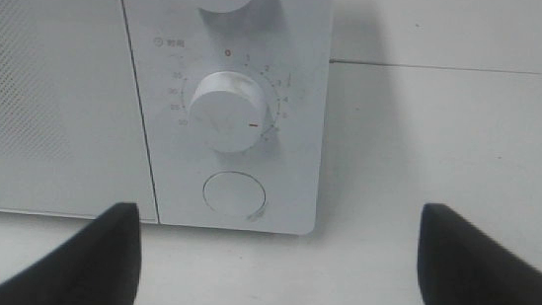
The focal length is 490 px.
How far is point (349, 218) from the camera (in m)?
0.325
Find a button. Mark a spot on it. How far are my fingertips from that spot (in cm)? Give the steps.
Where the fingertips would meet: at (282, 236), depth ≈ 12.0 cm
Button: at (234, 193), depth ≈ 27.5 cm
Forward = object depth - fingertip depth = 27.5 - 12.0 = 15.5 cm
Right of the fingertips ≈ -2.6 cm
Down from the fingertips ≈ 1.6 cm
Distance = √(forward² + right² + down²) = √(15.5² + (-2.6)² + 1.6²) = 15.8 cm
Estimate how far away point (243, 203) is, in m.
0.279
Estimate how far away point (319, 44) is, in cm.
22.2
